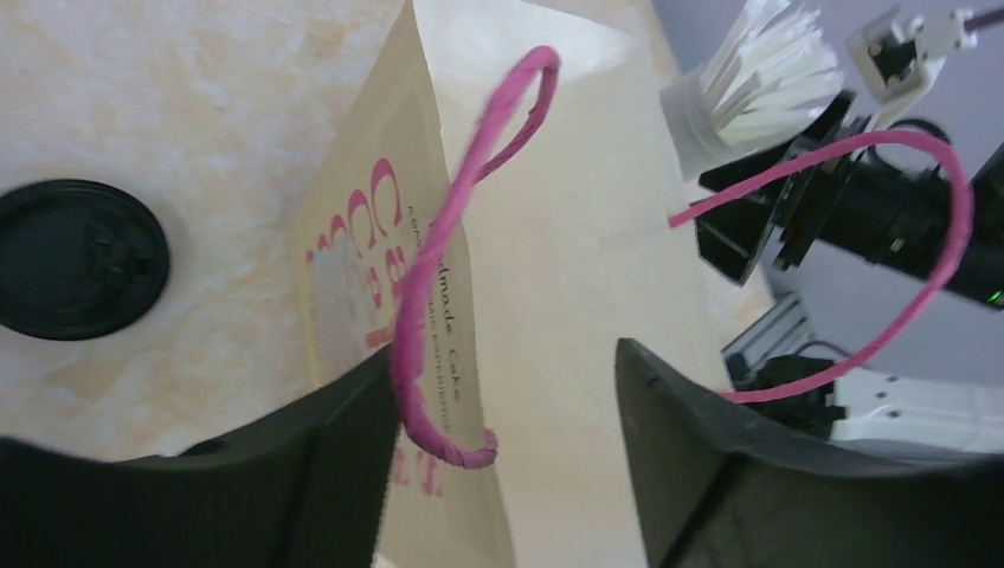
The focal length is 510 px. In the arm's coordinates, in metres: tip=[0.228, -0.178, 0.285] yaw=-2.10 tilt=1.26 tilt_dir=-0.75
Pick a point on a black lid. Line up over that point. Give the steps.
Black lid: pixel (85, 255)
Where the gripper would land: (462, 364)
Gap right in the picture: about -0.134 m
Gap up in the picture: about 0.081 m
Picture right, in the arm's axes = (cos(yaw), sin(yaw)) = (cos(-2.10), sin(-2.10)) = (-0.505, -0.863)
Picture up, in the arm's axes = (-sin(yaw), cos(yaw)) = (0.863, -0.505)
Move = gap right * picture right + gap up * picture up = -0.134 * (-0.505, -0.863) + 0.081 * (0.863, -0.505) = (0.138, 0.075) m
Target = tip + move = (0.228, -0.178) + (0.138, 0.075) = (0.366, -0.103) m
Distance to move = sqrt(0.138^2 + 0.075^2) = 0.157 m
Lined up already (within 0.02 m)? 0.157 >= 0.02, so no
